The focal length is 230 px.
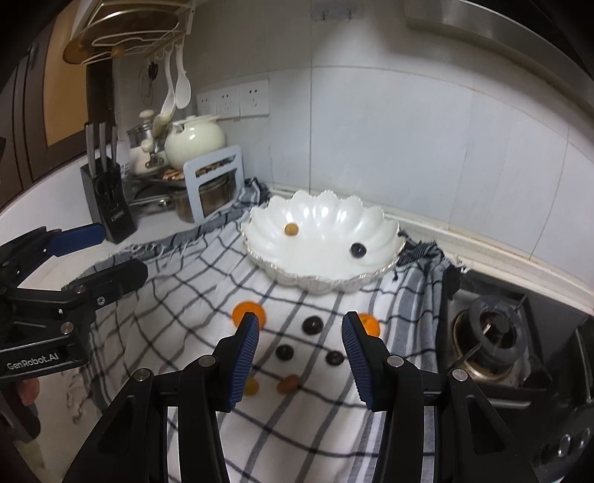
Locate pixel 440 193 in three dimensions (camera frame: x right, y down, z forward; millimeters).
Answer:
(290, -129, 399)

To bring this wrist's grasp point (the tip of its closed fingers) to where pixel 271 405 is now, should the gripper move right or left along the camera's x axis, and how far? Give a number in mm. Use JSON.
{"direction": "left", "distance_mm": 33}

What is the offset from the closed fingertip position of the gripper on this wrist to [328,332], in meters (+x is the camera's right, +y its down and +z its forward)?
(0.036, 0.066, 0.164)

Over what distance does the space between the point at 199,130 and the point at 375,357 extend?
54.1 cm

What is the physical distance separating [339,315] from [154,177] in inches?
21.73

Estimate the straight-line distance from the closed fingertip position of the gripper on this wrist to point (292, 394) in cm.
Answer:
15.2

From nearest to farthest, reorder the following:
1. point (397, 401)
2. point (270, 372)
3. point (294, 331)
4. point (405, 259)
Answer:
point (397, 401)
point (270, 372)
point (294, 331)
point (405, 259)

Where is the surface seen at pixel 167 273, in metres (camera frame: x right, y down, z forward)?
(-0.247, 0.033, 0.374)

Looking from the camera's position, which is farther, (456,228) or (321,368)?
(456,228)

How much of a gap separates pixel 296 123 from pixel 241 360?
1.649 feet

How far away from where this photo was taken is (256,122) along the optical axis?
1.608 feet

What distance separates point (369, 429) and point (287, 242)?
1.152 ft

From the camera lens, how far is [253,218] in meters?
0.42

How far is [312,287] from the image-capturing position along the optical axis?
0.990 feet

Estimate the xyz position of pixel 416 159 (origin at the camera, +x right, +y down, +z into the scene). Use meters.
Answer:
(0.230, -0.191, 0.386)

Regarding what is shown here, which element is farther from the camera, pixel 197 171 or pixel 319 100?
pixel 197 171

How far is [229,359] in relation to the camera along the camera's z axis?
0.259ft

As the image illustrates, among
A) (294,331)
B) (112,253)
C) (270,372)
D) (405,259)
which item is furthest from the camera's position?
(112,253)

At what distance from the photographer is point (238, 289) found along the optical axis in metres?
0.35

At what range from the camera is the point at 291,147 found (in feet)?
1.62

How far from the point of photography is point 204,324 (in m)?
0.30

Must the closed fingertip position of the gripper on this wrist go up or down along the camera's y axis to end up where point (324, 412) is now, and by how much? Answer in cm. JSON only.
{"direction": "down", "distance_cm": 13.3}

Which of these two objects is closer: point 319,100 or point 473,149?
point 473,149

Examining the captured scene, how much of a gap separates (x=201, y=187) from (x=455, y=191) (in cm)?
55.2

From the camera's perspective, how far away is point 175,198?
478 millimetres

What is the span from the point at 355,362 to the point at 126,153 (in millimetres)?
831

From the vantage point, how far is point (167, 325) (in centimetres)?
28.9
